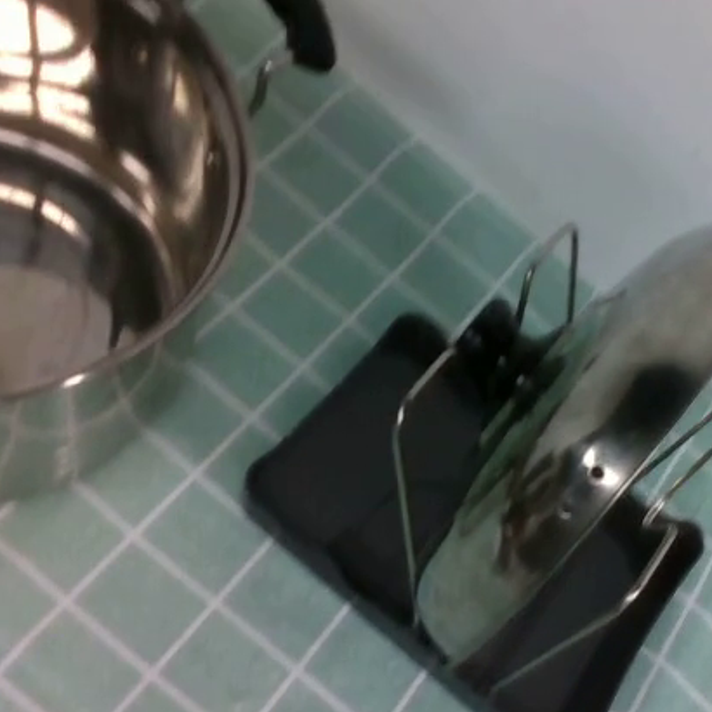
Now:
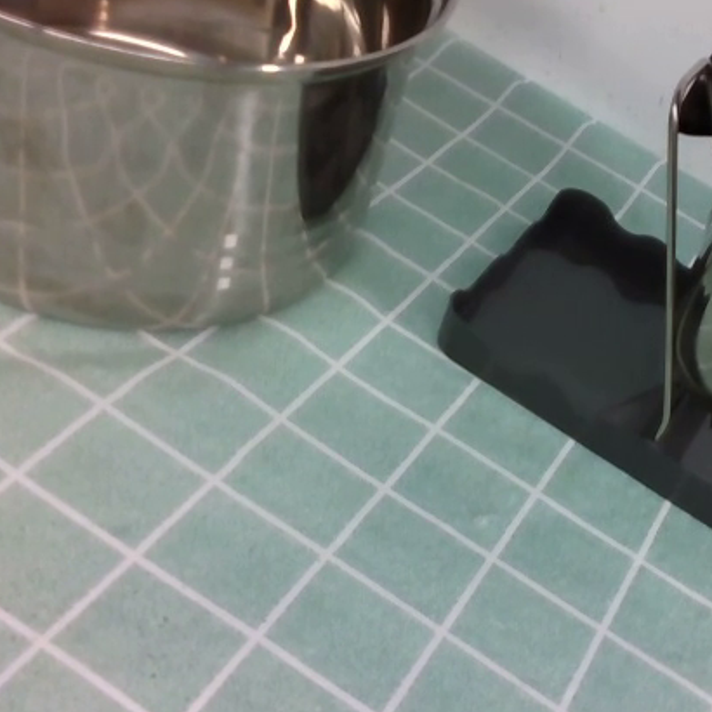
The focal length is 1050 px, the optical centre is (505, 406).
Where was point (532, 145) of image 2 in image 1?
[396, 233]
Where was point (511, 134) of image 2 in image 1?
[376, 220]
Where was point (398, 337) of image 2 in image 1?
[202, 494]
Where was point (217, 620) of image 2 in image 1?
out of view
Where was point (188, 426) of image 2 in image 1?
out of view
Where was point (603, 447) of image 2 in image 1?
[373, 620]
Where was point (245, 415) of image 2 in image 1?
[33, 600]
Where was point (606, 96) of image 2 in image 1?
[488, 171]
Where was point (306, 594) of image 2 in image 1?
out of view
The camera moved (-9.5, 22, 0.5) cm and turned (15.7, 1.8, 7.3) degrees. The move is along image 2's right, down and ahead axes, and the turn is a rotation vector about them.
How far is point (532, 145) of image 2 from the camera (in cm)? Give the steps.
Same point in image 1: (396, 233)
Lens distortion: small
With the camera's turn undone = (396, 233) rotated by (-15.7, -1.8, -7.3) degrees = (360, 539)
Shift in y = 539 - 145 = 394 px
Pixels from centre = 539 - 406 = 133 px
Depth = (focal length * move down - pixels from centre * move ahead) / shift = (1050 * 22 - 133 * 0.5) / 394 = (23100 - 66.5) / 394 = 23033.5 / 394 = 58.5 cm
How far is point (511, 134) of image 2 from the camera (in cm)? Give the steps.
Same point in image 1: (376, 220)
Lens distortion: small
With the camera's turn undone = (376, 220) rotated by (-15.7, -1.8, -7.3) degrees = (339, 529)
Shift in y = 529 - 134 = 395 px
Pixels from centre = 529 - 406 = 123 px
Depth = (focal length * move down - pixels from centre * move ahead) / shift = (1050 * 22 - 123 * 0.5) / 395 = (23100 - 61.5) / 395 = 23038.5 / 395 = 58.3 cm
